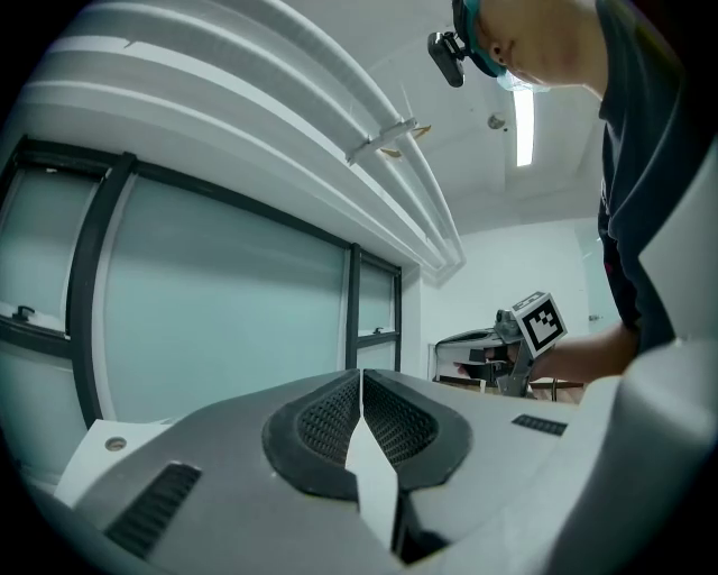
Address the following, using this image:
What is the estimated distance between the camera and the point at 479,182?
2236mm

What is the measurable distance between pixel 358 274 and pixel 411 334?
3.472ft

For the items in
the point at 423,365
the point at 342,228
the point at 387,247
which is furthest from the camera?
the point at 423,365

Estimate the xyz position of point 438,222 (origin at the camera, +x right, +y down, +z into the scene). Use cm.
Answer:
(137.8, -114.6, 277.2)

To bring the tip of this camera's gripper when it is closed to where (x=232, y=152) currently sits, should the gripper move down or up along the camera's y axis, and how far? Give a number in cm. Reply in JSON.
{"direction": "up", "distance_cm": 63.3}

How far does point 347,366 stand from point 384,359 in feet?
2.293

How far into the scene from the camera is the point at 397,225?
1577mm

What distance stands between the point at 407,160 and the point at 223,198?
3.488 feet

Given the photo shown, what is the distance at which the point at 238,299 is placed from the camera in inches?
32.37

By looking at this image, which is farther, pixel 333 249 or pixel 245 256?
pixel 333 249

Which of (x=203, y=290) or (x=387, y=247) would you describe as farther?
(x=387, y=247)

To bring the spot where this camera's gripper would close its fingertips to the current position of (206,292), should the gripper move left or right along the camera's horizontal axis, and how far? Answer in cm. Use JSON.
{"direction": "left", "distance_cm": 79.7}

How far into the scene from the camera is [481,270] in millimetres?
2389

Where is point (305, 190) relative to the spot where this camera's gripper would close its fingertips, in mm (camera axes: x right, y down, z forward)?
(-304, -572, 704)

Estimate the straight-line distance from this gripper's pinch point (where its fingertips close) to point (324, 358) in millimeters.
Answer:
1286

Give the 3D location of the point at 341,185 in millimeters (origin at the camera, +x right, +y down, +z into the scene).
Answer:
(-130, -681, 1038)

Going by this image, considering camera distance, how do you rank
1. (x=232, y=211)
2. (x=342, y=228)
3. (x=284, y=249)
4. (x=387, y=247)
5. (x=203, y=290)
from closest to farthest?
(x=203, y=290) → (x=232, y=211) → (x=284, y=249) → (x=342, y=228) → (x=387, y=247)

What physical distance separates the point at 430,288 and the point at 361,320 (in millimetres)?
1361

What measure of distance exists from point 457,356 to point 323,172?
1.125 meters

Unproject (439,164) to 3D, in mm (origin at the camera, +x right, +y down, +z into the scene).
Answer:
(1142, -1789, 2028)

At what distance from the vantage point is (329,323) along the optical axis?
1.321 meters

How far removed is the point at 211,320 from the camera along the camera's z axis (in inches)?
27.44

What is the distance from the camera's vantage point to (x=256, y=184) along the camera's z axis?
73.0 cm

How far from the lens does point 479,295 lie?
235.8 cm

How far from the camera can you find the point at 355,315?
4.664 feet

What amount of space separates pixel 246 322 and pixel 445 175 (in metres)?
3.110

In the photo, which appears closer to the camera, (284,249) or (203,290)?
(203,290)
